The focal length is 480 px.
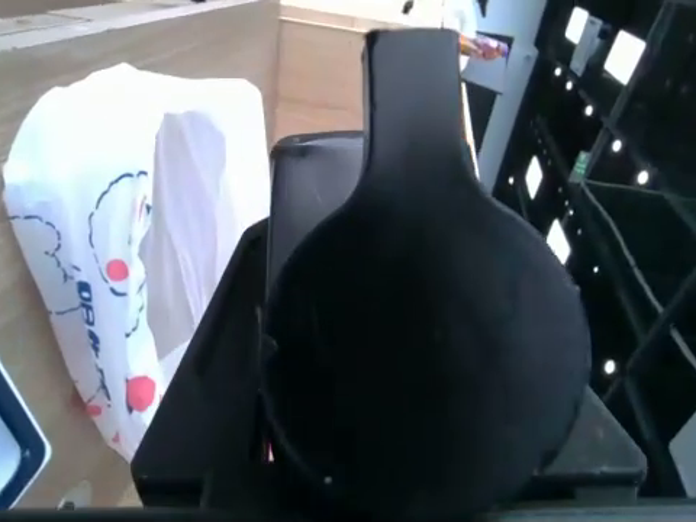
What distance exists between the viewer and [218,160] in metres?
0.374

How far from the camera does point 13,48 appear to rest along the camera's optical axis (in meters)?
0.249

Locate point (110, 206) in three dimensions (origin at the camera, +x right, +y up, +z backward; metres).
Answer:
(-0.137, 0.031, -0.258)

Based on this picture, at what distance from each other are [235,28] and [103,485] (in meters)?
0.563

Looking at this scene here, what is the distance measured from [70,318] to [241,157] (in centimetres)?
17.7

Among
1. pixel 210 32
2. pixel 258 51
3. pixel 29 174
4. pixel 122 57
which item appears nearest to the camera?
pixel 29 174

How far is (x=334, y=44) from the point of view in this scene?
730 millimetres

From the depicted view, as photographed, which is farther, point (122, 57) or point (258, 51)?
point (258, 51)

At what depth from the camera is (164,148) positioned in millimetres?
376

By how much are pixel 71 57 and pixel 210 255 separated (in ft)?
0.633

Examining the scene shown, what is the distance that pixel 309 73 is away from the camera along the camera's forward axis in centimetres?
75.4

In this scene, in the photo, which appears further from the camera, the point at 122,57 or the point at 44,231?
the point at 122,57

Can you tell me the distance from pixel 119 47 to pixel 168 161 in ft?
0.306

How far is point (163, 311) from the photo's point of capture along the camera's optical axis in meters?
0.465

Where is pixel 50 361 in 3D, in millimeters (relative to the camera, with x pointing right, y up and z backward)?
(-231, -78, -342)

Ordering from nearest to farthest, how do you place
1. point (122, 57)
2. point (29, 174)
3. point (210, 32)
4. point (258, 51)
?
point (29, 174), point (122, 57), point (210, 32), point (258, 51)

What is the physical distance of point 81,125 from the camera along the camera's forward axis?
0.262 m

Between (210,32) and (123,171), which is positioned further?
(210,32)

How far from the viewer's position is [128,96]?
0.893ft

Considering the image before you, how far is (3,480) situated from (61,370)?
0.481 ft

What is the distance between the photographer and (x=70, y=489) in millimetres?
423

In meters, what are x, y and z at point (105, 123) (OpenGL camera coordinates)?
(-0.143, 0.080, -0.262)

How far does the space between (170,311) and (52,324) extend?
156 mm
